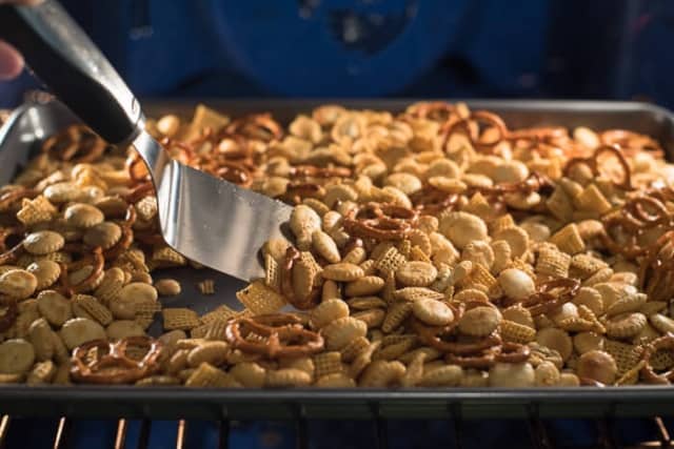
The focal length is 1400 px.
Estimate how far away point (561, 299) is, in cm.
67.8
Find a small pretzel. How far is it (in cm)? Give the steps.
Position in the image: (274, 335)
Endpoints: (225, 330), (323, 342)
Size in pixels = √((323 - 225)² + (342 - 330)²) = 99 px
Actual size ≈ 4.5 cm
Depth = focal length · actual size / size in pixels = 1400 · 4.5 / 99 = 63.6 cm
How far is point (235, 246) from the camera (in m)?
0.707
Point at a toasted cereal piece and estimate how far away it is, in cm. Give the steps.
Position in the image: (211, 378)
Endpoints: (190, 375), (240, 384)
Size in pixels = √((240 - 190)² + (384 - 375)²) = 51 px
Actual size ≈ 2.3 cm
Depth = focal length · actual size / size in pixels = 1400 · 2.3 / 51 = 63.1 cm
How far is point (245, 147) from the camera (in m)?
0.839
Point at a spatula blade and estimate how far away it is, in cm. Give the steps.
Position in the image: (214, 217)
Endpoints: (134, 145), (262, 269)
Size in pixels = √((262 - 134)² + (269 - 145)²) = 178 px
Actual size ≈ 9.1 cm
Depth = focal length · actual size / size in pixels = 1400 · 9.1 / 178 = 71.6 cm
